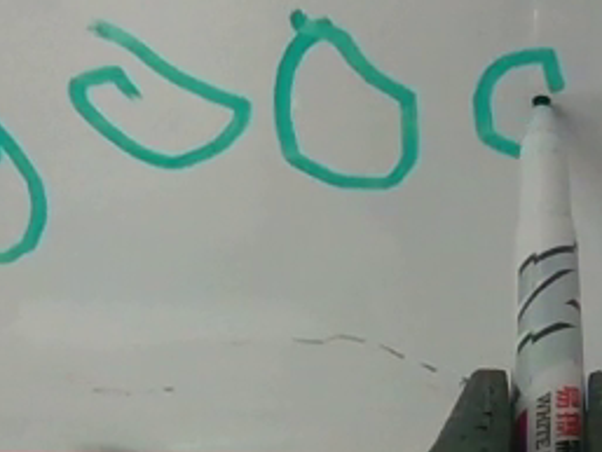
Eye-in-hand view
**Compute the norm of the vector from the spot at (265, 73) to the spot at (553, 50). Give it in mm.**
51 millimeters.

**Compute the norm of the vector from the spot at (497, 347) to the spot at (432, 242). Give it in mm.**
35 millimeters.

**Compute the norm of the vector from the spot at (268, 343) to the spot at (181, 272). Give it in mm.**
26 millimeters.

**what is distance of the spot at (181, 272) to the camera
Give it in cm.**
22.7 centimeters.

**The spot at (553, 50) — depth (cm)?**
17.0 centimeters.

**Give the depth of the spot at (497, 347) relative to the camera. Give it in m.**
0.225 meters.

